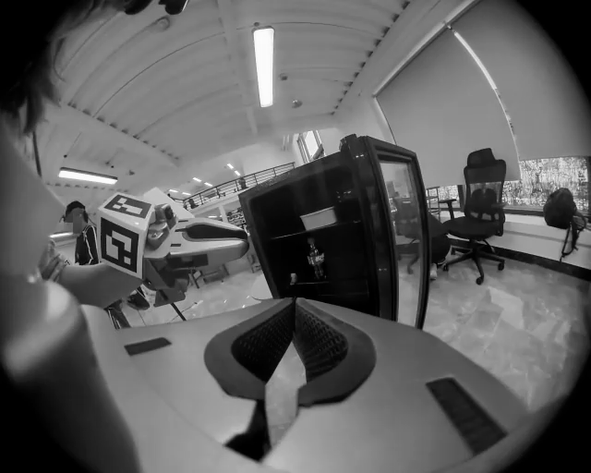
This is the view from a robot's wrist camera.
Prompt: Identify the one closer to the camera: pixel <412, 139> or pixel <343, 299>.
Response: I'd say pixel <343, 299>.

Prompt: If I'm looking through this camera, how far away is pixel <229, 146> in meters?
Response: Roughly 2.31 metres from the viewpoint.

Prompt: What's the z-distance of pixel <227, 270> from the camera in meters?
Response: I'd say 2.76 metres.

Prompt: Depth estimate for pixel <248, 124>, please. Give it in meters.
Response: It's roughly 2.07 metres from the lens.

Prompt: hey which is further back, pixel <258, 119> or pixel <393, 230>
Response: Pixel <258, 119>, by depth.

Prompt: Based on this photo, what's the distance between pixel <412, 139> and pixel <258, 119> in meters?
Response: Around 2.51 metres, point to point.

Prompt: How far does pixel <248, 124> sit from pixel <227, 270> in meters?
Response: approx 2.91 metres

